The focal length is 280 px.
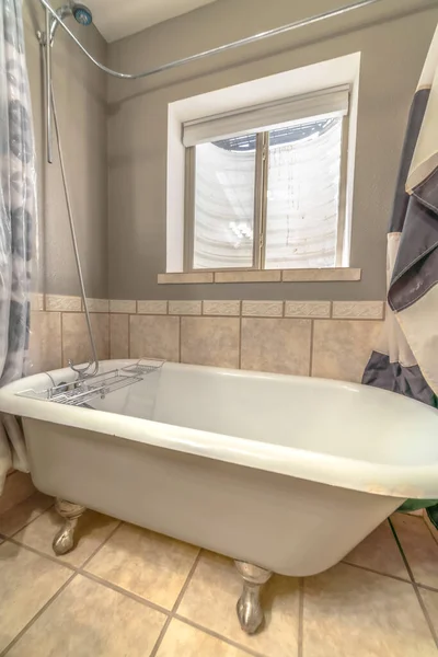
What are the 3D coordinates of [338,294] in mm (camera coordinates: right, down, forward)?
(497, -143, 1144)

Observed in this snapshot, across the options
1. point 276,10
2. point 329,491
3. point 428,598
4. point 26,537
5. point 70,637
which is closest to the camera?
point 329,491

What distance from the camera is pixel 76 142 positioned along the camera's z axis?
128 centimetres

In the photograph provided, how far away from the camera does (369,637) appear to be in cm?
64

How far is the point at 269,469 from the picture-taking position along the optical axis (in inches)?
18.6

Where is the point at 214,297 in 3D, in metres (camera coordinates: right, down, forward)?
(-0.02, -0.15, 1.32)

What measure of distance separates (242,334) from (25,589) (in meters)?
1.05

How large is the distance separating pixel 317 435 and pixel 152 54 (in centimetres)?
189

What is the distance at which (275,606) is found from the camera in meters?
0.70

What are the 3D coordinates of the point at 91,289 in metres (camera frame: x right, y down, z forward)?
(-0.65, -0.20, 1.40)

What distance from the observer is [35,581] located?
2.46 feet

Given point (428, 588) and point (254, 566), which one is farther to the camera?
point (428, 588)

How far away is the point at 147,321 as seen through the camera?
1.43 meters

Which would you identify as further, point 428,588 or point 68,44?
point 68,44

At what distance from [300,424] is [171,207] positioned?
1.19 metres

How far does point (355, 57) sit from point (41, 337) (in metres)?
1.65

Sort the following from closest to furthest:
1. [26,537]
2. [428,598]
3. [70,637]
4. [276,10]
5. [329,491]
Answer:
[329,491], [70,637], [428,598], [26,537], [276,10]

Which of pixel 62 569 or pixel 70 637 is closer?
pixel 70 637

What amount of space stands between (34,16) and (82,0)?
1.11ft

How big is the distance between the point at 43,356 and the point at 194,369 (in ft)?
2.04

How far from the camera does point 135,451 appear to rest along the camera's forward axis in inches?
25.9

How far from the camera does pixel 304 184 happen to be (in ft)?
4.77

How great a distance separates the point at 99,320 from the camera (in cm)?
145
